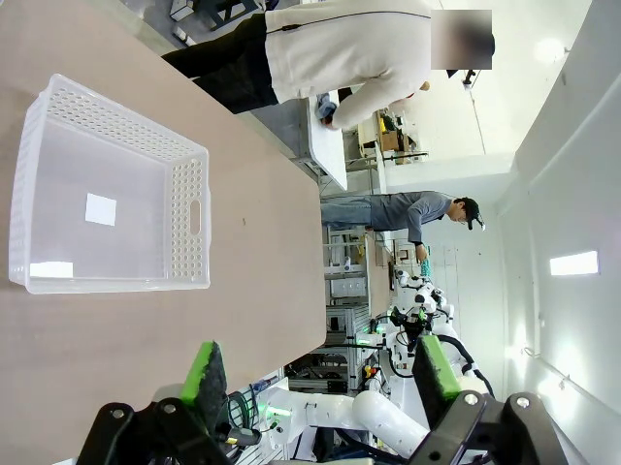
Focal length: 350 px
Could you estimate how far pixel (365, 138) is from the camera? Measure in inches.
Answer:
159.3 inches
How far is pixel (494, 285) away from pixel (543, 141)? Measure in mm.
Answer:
2106 millimeters
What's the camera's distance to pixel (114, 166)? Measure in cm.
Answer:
41.5 centimeters
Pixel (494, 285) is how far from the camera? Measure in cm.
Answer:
441.9 centimeters
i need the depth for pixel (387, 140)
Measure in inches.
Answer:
156.6 inches
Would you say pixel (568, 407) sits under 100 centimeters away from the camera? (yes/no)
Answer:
no
